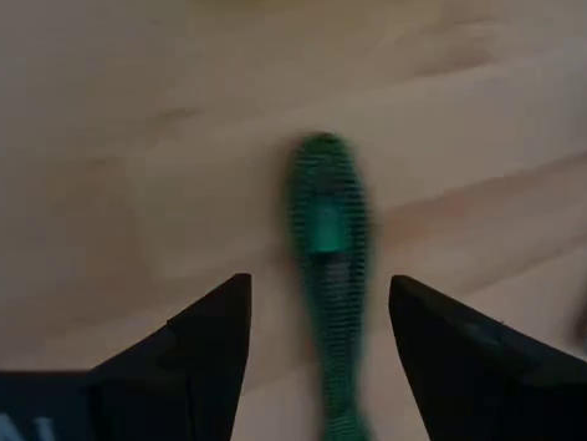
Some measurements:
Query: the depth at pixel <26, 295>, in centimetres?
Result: I'd say 10.9 cm.
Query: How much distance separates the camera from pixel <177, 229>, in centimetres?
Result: Its depth is about 11.9 cm.
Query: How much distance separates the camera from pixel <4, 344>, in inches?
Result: 4.4 in from the camera.
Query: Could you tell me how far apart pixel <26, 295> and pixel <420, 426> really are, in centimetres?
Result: Roughly 17.3 cm in a straight line.
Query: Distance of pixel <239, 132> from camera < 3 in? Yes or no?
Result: no
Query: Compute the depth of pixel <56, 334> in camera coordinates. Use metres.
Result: I'd say 0.115 m.
